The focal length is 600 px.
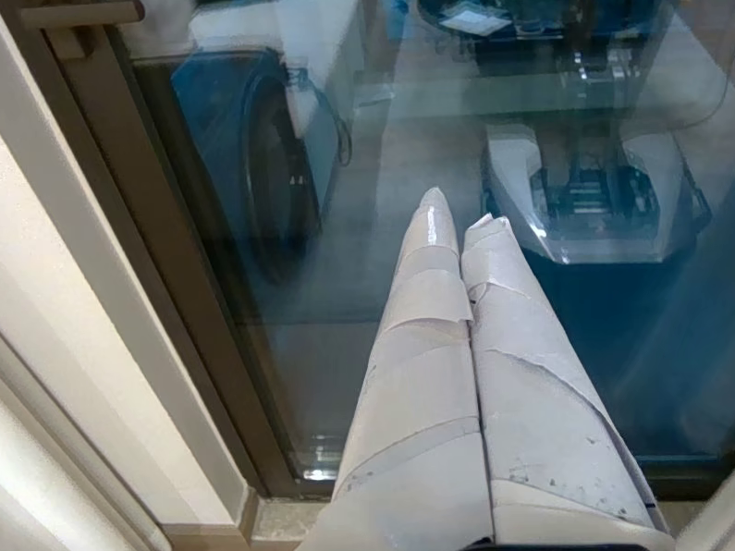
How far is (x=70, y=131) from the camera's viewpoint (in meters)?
0.68

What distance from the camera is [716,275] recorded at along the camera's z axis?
76.4 cm

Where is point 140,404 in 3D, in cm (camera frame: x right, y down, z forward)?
(-33.8, 19.7, 92.1)

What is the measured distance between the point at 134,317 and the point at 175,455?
1.027 feet

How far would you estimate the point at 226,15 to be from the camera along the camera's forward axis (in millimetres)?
613

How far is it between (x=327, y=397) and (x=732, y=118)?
754 millimetres

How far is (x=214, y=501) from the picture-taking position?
1.14 m

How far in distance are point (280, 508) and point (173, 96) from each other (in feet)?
3.05

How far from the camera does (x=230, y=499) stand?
1.19 m

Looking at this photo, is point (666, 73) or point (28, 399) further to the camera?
point (28, 399)

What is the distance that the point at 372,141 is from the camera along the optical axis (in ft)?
2.29

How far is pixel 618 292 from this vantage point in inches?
31.75

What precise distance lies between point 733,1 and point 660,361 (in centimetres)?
54.2

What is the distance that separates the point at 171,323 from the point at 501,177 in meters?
0.52

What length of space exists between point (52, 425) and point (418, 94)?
70.8 cm

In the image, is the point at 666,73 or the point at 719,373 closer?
the point at 666,73

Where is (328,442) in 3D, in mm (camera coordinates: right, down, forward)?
(-72, 330, 1172)

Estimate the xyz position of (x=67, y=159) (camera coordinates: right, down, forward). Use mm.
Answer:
(-332, -129, 692)

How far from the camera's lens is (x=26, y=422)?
2.651 feet

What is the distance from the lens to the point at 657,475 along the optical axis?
107.6 cm
